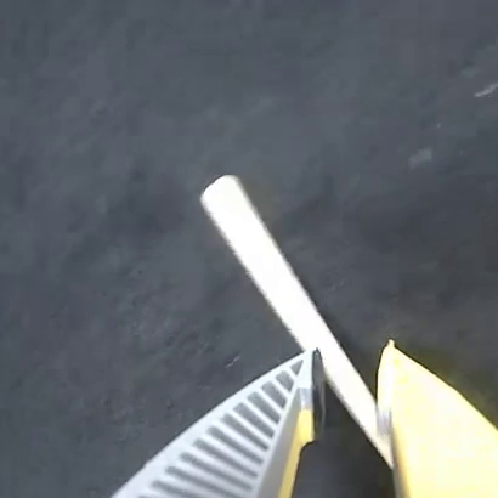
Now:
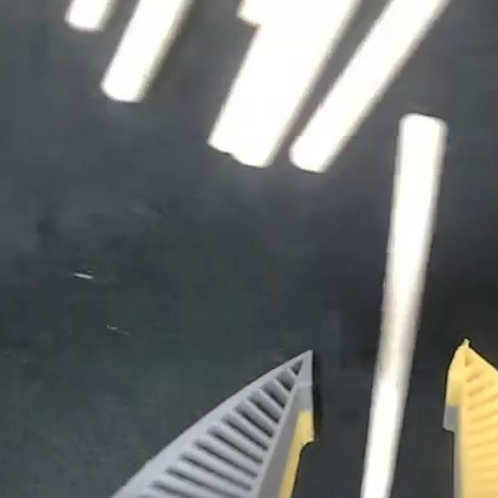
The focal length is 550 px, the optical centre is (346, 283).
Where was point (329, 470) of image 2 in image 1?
out of view
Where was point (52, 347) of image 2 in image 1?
[467, 247]
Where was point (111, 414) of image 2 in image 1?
[497, 351]
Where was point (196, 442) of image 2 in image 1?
on the gripper
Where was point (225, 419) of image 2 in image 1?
on the gripper
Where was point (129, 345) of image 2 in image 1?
out of view
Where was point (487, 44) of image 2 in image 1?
out of view
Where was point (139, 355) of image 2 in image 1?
out of view
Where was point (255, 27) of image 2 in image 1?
out of view
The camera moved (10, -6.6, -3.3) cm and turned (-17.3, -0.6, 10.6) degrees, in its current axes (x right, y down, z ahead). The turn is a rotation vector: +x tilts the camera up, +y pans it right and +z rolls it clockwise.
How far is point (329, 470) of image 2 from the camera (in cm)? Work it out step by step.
Match in image 1: out of view, so can't triangulate
Estimated depth ≈ 16.4 cm
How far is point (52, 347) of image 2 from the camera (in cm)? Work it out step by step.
Match in image 1: (467, 247)
Lens distortion: small
With the camera's turn undone = (467, 247) rotated by (17.3, 0.6, -10.6) degrees = (457, 47)
Disparity in x = 457 - 52 = 405 px
Pixels from centre = 457 - 346 = 111 px
Depth = (focal length * move right - pixels from centre * move ahead) / disparity = (550 * 10 - 111 * (-3.3)) / 405 = (5500 - (-366.3)) / 405 = 5866.3 / 405 = 14.5 cm
